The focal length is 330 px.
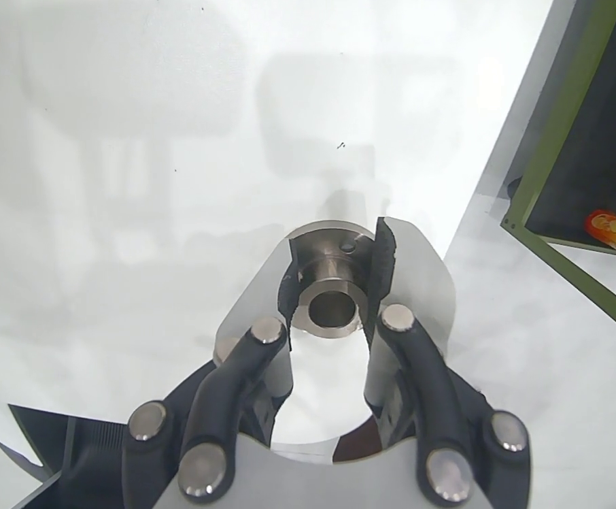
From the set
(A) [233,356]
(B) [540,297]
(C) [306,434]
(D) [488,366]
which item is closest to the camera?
(A) [233,356]

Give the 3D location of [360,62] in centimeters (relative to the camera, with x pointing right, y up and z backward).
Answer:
(1.6, 6.2, -10.2)

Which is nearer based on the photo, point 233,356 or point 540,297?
point 233,356

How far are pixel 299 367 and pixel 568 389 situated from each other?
138.1 cm

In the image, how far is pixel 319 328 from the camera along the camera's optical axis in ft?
0.403

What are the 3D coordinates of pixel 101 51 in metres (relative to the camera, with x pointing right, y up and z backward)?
(-0.067, 0.065, -0.105)

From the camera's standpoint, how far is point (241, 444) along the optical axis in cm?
6.4

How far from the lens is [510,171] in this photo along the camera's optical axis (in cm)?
71.8

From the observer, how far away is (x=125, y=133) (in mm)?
118

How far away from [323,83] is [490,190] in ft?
2.538

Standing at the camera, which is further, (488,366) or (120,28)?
(488,366)

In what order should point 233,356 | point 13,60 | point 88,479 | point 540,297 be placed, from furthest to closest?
1. point 540,297
2. point 88,479
3. point 13,60
4. point 233,356

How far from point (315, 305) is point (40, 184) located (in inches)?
4.54

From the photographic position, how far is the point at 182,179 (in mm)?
125

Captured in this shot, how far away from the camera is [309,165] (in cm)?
11.9

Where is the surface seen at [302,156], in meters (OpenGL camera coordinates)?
(-0.003, 0.035, -0.118)

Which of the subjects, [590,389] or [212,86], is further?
[590,389]

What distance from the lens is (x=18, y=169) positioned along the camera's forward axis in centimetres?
12.7

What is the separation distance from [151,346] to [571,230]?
808mm

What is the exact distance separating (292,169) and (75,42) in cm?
8.0

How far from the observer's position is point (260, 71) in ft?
0.345

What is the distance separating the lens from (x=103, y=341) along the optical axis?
0.555 feet
